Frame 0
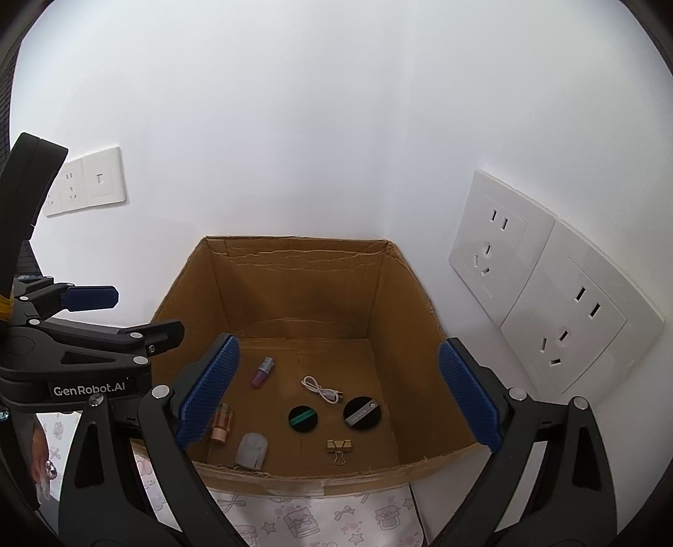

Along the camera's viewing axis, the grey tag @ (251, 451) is 0.263 meters out.
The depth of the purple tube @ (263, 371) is 0.376 meters.
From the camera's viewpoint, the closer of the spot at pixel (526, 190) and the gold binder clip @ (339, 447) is the spot at pixel (526, 190).
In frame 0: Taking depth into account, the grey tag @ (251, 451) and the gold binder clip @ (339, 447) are 0.117 meters apart.
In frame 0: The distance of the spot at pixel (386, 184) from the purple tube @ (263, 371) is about 0.339 meters.
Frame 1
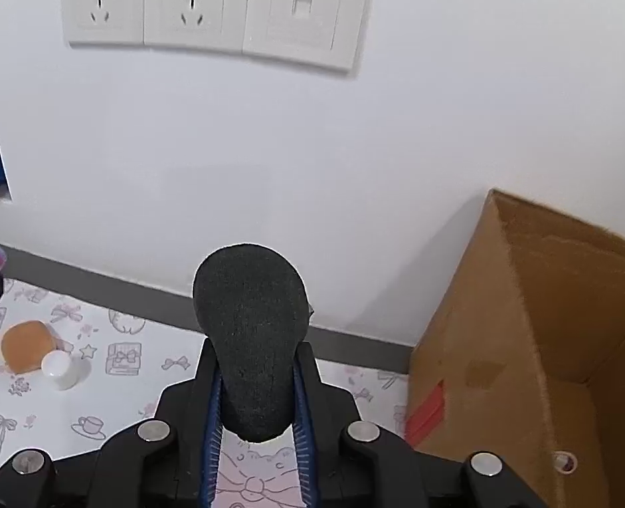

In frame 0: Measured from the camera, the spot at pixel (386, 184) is 0.343 meters away.
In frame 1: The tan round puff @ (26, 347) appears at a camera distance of 0.341 meters.
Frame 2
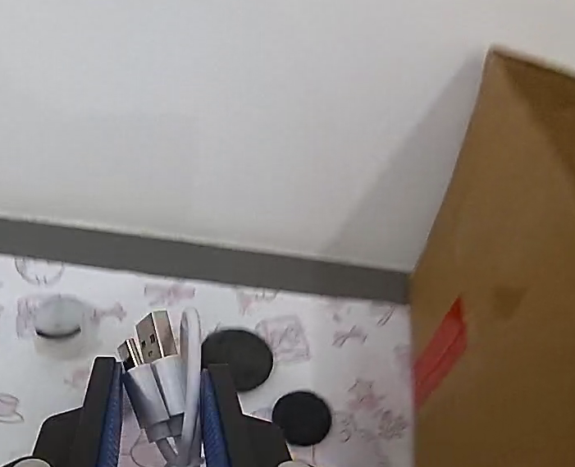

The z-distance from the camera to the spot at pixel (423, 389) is 0.344 meters.
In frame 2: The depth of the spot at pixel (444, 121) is 0.359 meters.
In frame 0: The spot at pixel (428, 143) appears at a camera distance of 0.245 meters.
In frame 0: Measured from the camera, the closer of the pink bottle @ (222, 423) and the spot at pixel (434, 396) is the spot at pixel (434, 396).
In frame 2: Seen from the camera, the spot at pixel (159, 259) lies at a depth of 0.425 meters.
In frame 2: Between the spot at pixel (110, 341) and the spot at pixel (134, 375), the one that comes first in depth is the spot at pixel (134, 375).
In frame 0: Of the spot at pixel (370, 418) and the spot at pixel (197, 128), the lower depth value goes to the spot at pixel (197, 128).
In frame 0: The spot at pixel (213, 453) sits 0.256 meters from the camera.
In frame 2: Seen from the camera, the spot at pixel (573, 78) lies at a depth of 0.312 meters.
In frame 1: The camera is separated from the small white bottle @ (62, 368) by 0.328 meters.
